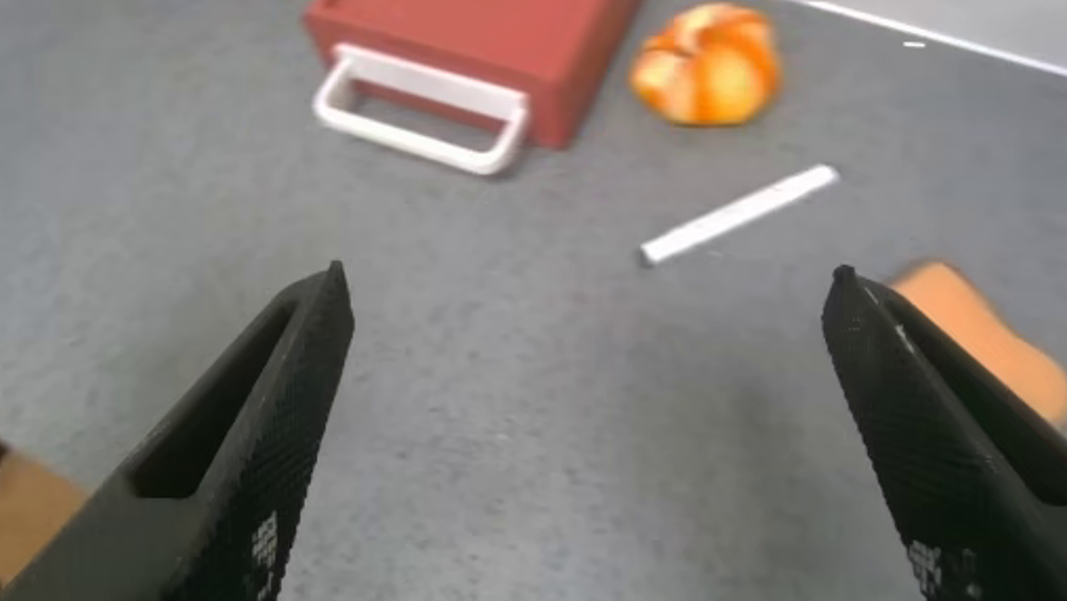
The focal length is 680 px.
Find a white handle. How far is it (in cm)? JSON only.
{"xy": [364, 64], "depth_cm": 49.1}
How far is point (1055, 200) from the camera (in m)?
0.453
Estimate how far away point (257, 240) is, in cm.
49.8
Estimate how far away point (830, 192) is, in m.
0.470
